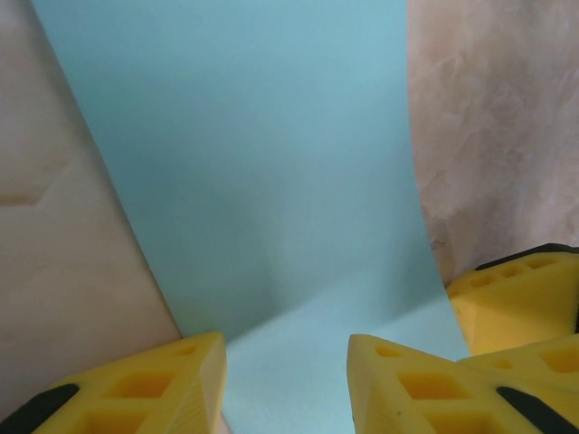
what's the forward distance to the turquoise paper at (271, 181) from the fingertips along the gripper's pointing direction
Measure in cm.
2.0

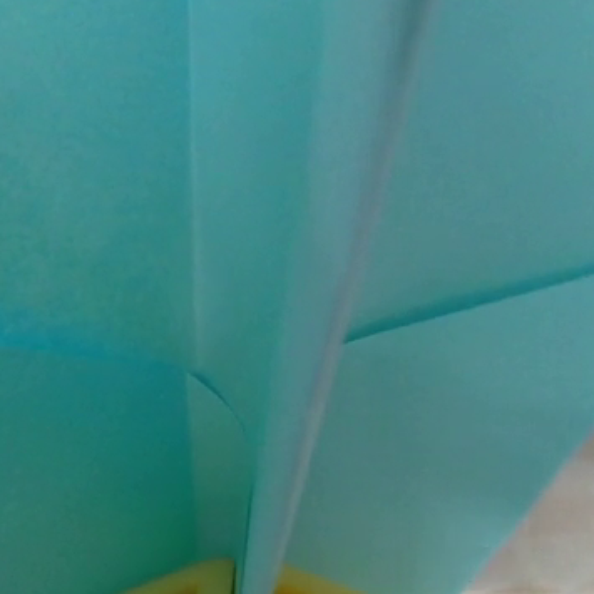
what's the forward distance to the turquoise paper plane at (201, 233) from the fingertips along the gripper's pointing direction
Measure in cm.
1.1

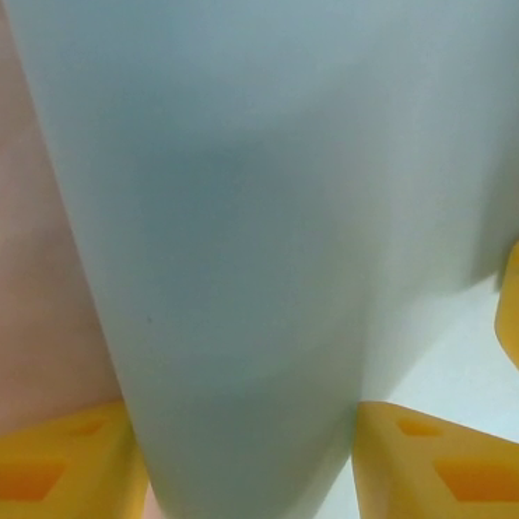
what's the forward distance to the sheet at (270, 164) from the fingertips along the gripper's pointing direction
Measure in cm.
0.6

